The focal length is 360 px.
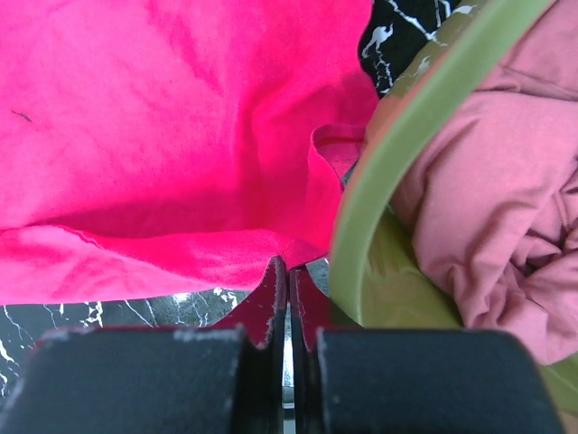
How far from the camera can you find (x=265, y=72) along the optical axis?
24.0 cm

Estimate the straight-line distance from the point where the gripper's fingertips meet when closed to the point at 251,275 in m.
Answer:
0.094

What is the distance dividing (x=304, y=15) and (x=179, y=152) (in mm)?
133

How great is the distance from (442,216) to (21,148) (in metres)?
0.326

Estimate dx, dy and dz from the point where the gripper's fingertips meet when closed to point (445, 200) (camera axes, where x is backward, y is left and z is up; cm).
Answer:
(-5.6, -9.1, 3.1)

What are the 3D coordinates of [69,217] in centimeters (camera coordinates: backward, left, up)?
(-30.2, 19.2, 0.3)

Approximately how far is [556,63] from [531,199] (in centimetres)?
7.5

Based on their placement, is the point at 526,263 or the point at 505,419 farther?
the point at 526,263

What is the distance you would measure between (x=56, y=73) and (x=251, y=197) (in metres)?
0.174

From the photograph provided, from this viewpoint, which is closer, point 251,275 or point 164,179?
point 251,275

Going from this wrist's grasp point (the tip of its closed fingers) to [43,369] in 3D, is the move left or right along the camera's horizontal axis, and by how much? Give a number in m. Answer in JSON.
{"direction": "left", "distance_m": 0.021}

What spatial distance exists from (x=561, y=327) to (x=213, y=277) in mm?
215

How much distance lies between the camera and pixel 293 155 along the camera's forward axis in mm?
259

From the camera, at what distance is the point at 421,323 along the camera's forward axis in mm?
193

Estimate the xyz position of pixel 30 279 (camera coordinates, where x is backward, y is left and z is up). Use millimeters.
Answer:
(-297, 223, -50)

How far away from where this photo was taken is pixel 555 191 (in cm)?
19.9

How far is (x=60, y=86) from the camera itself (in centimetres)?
26.8

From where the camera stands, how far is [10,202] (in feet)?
0.984

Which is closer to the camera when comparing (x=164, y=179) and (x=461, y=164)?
(x=461, y=164)

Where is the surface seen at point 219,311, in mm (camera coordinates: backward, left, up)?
(-327, 68, -84)

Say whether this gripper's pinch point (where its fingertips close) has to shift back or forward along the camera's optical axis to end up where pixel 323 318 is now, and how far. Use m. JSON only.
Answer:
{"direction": "back", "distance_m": 0.064}

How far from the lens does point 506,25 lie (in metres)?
0.067

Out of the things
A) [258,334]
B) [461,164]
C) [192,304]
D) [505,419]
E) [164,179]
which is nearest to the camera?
[505,419]

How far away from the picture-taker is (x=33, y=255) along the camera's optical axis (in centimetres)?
29.5

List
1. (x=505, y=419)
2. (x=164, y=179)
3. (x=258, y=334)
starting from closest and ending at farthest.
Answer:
(x=505, y=419)
(x=258, y=334)
(x=164, y=179)

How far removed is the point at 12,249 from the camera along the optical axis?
29.6 cm

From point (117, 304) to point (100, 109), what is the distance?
7.23 inches
